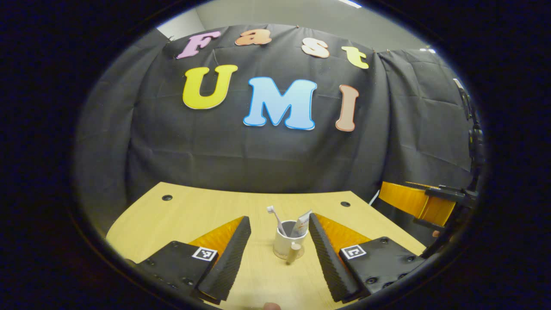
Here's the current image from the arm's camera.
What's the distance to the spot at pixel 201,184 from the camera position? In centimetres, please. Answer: 70.5 cm.
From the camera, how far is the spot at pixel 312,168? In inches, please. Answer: 30.3 in.
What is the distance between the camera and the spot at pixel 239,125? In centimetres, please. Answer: 66.0 cm.
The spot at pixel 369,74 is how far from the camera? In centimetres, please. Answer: 64.1 cm.
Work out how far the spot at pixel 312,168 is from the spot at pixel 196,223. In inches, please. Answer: 26.0 in.
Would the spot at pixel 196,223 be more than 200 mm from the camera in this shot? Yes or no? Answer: Yes.
